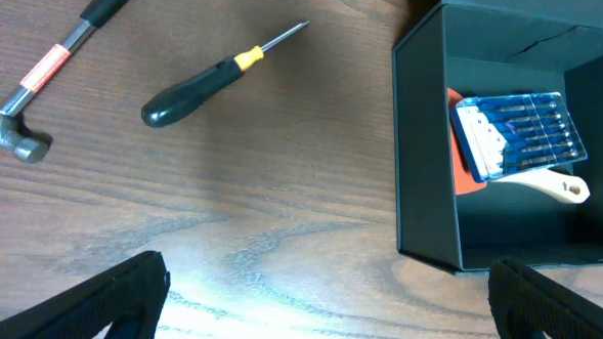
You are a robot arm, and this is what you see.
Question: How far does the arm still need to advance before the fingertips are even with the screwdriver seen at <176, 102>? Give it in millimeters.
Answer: 156 millimeters

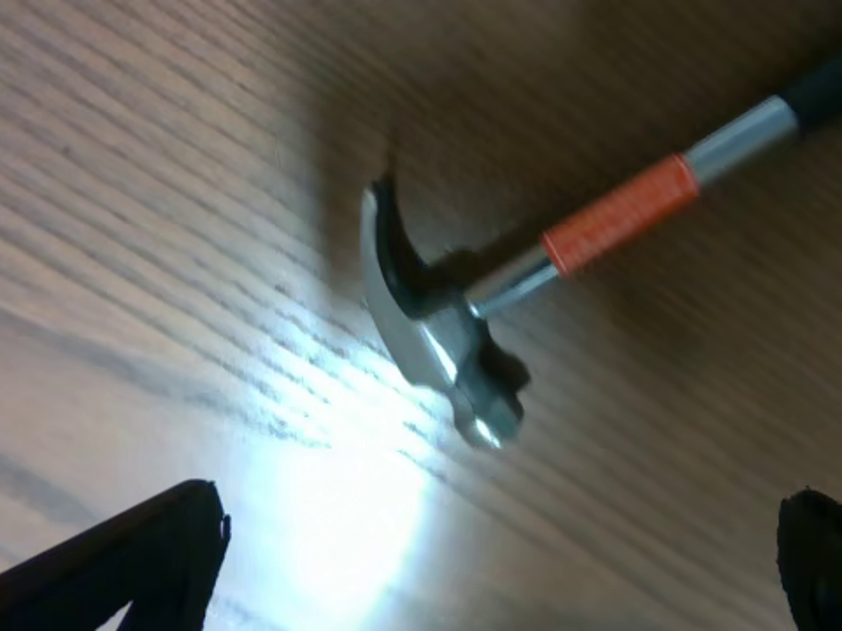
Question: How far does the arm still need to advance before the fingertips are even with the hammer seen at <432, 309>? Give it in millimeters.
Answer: 46 millimeters

